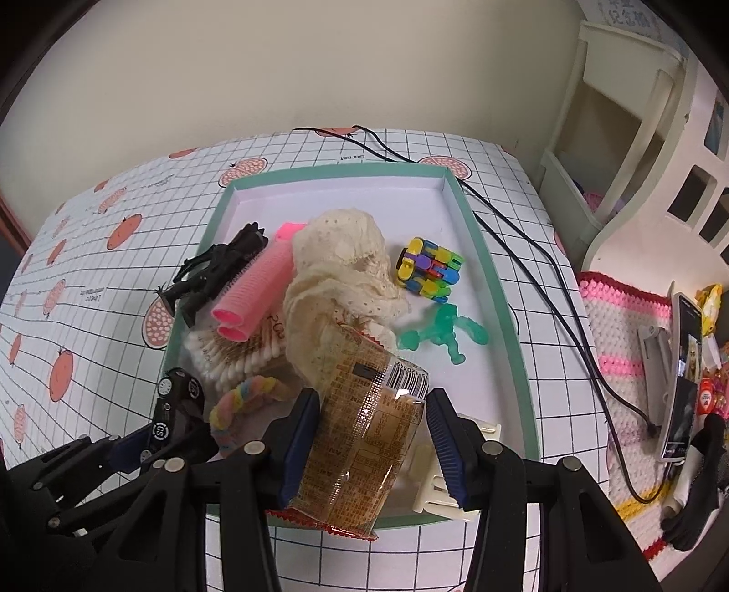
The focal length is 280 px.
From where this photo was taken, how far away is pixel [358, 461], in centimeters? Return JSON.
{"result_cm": 10.2}

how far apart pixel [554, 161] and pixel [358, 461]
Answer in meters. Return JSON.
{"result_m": 0.493}

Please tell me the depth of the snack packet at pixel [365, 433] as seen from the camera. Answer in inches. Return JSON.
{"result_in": 4.2}

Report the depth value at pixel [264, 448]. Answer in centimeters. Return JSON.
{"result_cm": 7.6}

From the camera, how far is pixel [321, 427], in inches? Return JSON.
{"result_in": 4.2}

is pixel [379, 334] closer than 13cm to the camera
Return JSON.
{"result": false}

